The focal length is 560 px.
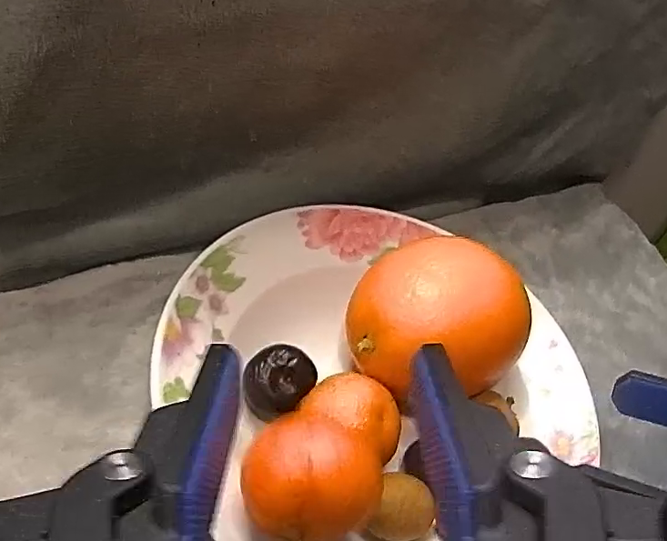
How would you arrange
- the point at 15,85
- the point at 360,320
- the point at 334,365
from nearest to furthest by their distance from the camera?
the point at 15,85 < the point at 360,320 < the point at 334,365

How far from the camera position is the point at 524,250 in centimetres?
32.2

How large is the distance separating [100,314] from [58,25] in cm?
11.8

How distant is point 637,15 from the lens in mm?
274

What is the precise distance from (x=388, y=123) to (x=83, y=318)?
6.32 inches

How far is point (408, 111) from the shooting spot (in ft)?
0.831

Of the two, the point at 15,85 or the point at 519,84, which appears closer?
the point at 15,85

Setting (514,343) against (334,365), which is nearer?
(514,343)

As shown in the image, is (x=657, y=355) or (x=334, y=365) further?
(x=657, y=355)

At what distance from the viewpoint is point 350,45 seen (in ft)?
0.676

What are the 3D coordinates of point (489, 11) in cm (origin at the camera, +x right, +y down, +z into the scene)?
(7.1, -11.5, 22.5)

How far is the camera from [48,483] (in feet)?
0.534

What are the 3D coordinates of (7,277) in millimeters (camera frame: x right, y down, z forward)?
(-134, 6, 203)

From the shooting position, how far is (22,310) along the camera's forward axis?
20.0cm

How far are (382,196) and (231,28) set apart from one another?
0.466 feet

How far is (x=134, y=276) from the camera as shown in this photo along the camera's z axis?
23.1cm

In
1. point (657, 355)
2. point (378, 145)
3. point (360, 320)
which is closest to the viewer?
point (360, 320)

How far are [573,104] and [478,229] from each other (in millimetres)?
100

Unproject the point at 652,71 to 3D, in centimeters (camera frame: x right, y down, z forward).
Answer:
(22.1, -13.1, 32.1)

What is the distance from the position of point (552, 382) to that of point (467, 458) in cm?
16.8

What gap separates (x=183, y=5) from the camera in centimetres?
15.5

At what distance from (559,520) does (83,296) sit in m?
0.200

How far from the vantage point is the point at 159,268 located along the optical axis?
23.7 centimetres
